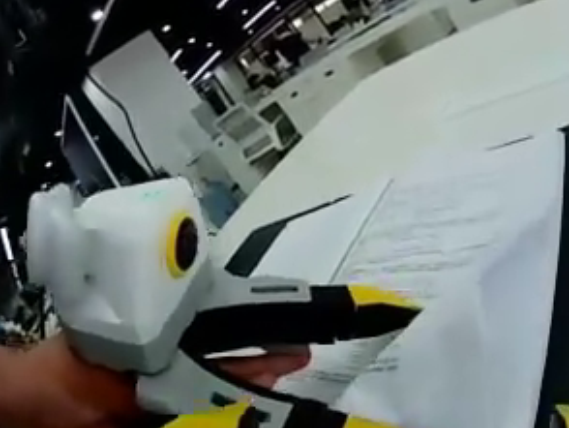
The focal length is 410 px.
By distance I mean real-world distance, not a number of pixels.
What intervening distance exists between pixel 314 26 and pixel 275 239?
5.548 m

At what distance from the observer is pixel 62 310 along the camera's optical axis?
15.6 cm

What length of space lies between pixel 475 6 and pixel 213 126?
2646 mm

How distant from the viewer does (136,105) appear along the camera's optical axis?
447.6 centimetres

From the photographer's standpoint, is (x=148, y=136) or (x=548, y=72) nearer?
(x=548, y=72)

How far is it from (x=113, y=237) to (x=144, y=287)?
23 millimetres

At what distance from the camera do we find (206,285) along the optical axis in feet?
0.697

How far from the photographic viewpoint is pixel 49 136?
16.778 feet

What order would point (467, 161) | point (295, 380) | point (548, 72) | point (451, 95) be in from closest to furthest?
point (295, 380)
point (467, 161)
point (548, 72)
point (451, 95)

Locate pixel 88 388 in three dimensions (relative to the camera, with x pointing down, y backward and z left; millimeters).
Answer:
(80, -171, 101)

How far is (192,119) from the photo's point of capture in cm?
442.5

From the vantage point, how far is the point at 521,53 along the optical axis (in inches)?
20.10

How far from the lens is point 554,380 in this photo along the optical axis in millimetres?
140

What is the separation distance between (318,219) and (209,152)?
13.099 feet

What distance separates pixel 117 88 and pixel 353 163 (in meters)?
4.632

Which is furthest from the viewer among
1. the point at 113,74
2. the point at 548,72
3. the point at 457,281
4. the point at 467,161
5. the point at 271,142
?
the point at 113,74

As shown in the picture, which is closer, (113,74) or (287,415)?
(287,415)

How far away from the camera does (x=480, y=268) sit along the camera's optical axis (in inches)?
8.78

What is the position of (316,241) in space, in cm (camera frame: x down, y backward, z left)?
(2.9, -43.6, -3.4)

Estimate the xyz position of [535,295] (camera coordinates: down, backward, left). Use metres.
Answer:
(0.041, -0.177, -0.126)

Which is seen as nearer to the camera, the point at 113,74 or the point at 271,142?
the point at 271,142

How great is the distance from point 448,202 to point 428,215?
1.9 centimetres

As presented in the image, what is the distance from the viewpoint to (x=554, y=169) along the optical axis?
24.7cm
